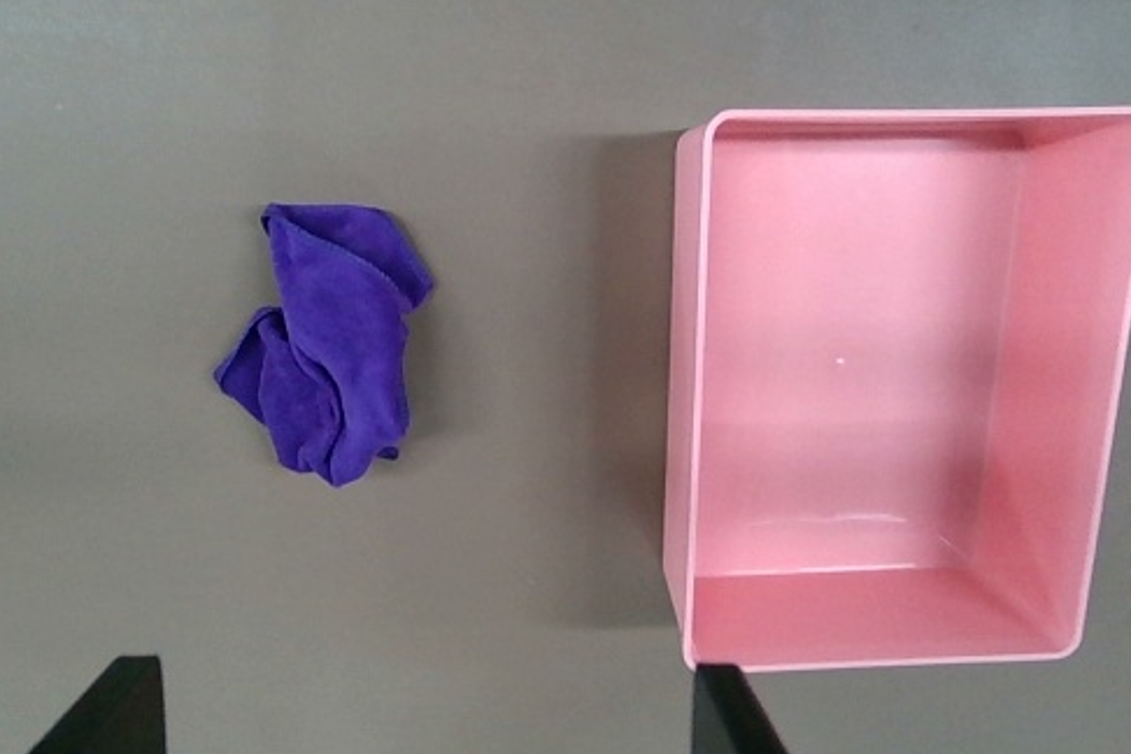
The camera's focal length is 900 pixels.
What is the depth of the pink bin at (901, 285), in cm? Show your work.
True size: about 32.6 cm
Opposite edges: (901, 662), (919, 113)
Apparent size = sqrt((919 - 901)^2 + (662 - 113)^2) = 549 px
Depth = focal length * true size / apparent size = 900 * 32.6 / 549 = 53.4 cm
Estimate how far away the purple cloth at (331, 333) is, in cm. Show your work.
True size: about 16.4 cm
Opposite edges: (290, 467), (370, 209)
Apparent size = sqrt((370 - 290)^2 + (467 - 209)^2) = 270 px
Depth = focal length * true size / apparent size = 900 * 16.4 / 270 = 54.7 cm
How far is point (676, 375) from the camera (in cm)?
55.2
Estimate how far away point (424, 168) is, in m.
0.546
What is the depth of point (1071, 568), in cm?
53.0
